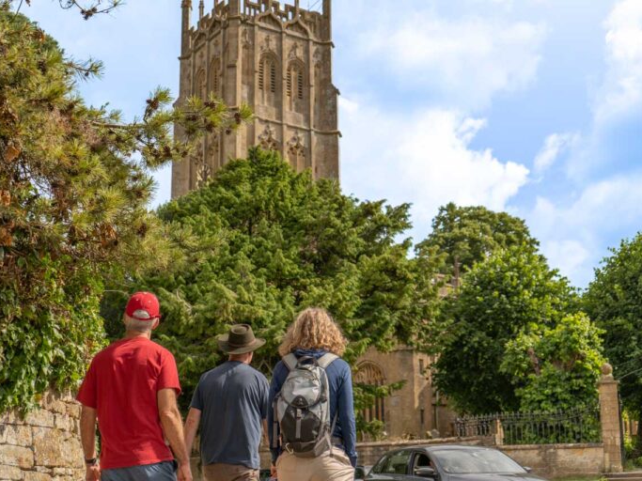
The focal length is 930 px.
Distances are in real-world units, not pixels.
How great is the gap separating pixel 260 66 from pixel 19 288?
2322 inches

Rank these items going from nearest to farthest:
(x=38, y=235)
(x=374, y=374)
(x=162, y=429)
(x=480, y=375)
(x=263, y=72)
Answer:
(x=162, y=429)
(x=38, y=235)
(x=480, y=375)
(x=374, y=374)
(x=263, y=72)

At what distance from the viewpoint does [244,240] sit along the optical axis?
1108 inches

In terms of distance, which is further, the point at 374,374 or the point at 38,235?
the point at 374,374

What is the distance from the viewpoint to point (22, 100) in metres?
10.2

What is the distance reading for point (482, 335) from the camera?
3578cm

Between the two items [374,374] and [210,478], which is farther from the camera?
[374,374]

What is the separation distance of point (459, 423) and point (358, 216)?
7426mm

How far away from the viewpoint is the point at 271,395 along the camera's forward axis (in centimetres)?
605

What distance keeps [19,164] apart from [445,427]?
4190 cm

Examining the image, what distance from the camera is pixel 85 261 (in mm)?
11807

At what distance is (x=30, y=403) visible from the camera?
37.2 ft

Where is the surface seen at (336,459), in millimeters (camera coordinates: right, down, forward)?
(93, 1362, 5751)

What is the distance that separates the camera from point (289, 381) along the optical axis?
5.83 metres

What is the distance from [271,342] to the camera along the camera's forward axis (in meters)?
24.1

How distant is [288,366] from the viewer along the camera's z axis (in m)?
5.96

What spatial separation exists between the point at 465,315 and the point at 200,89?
39057 mm

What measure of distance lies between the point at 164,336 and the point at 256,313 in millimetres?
2440

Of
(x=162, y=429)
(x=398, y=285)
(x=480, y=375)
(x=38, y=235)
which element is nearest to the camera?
(x=162, y=429)

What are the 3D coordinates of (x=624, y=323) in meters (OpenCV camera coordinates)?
(11.45, 3.14, 35.05)

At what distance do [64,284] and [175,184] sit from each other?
5681 centimetres

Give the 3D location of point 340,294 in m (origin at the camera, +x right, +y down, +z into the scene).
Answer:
(0.53, 1.45, 24.80)
